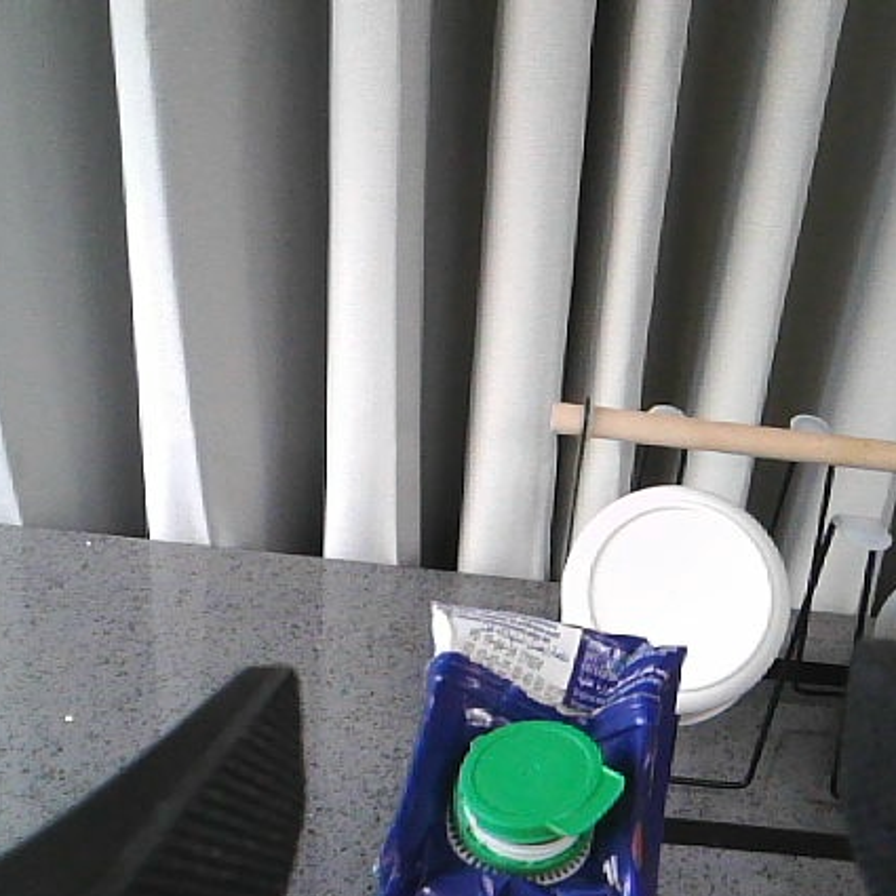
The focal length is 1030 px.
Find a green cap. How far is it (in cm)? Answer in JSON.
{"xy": [534, 785], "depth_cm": 21.8}
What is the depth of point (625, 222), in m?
0.532
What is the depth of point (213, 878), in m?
0.085
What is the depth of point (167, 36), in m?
0.500
